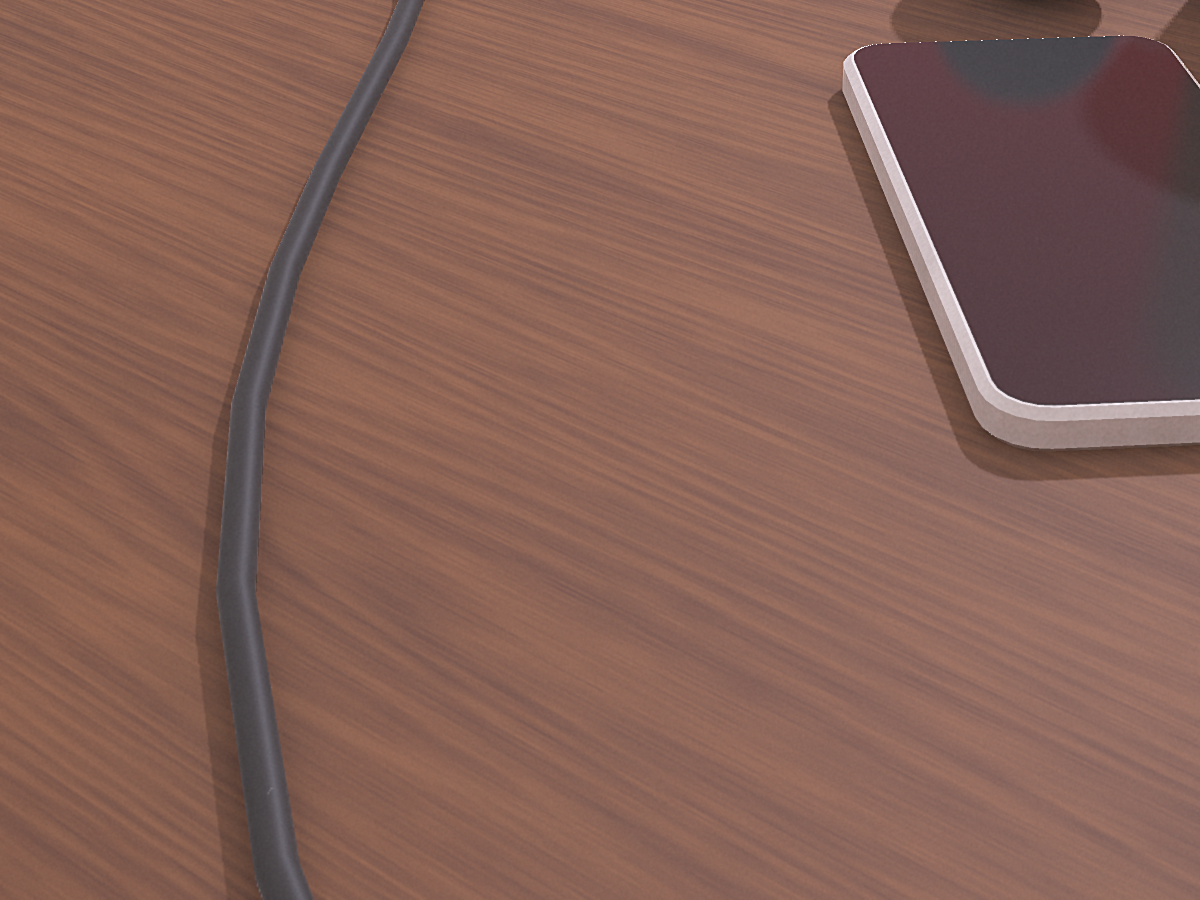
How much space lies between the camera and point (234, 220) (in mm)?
383

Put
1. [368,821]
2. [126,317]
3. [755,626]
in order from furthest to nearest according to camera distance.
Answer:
1. [126,317]
2. [755,626]
3. [368,821]

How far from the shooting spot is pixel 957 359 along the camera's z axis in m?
0.334

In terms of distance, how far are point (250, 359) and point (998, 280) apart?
124mm

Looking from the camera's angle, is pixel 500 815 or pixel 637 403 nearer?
pixel 500 815

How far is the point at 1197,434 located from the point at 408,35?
20.6 centimetres

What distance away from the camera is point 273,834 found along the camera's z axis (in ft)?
0.795

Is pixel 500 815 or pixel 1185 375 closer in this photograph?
pixel 500 815

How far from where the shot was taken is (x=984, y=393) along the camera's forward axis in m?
0.319

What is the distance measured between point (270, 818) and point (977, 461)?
0.127 m

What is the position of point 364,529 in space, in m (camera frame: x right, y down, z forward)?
(-0.034, 0.012, 0.302)

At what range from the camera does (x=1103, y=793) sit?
255mm

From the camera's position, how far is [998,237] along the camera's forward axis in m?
0.359

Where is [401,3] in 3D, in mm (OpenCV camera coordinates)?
(-44, -98, 457)

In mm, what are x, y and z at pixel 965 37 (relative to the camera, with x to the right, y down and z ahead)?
(80, -90, 454)

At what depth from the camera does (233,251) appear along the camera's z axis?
373mm

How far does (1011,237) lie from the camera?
0.359 m

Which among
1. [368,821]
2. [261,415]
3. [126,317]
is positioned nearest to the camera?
[368,821]

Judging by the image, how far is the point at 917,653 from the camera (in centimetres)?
27.8

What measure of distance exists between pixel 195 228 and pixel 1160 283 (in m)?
0.172

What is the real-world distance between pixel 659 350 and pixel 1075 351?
0.220 ft

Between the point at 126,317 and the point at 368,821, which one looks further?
the point at 126,317

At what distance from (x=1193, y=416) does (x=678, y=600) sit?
87mm
